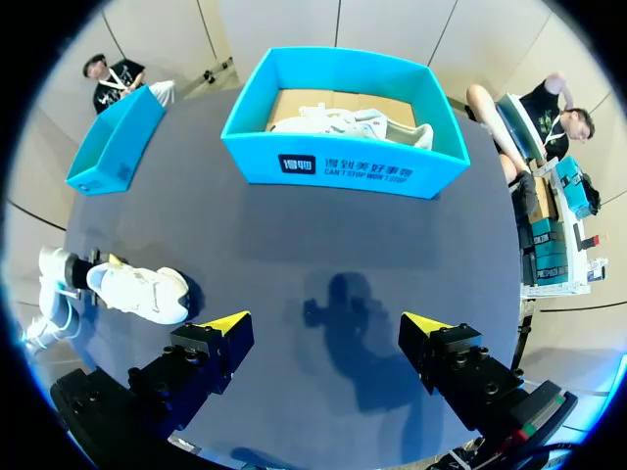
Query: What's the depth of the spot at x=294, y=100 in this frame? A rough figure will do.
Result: 42cm
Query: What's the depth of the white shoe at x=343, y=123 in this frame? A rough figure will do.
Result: 28cm
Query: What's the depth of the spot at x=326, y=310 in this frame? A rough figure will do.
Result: 33cm
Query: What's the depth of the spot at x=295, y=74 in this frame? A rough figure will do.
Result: 38cm
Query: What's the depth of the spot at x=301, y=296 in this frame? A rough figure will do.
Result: 33cm
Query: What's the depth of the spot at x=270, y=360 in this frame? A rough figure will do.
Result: 30cm
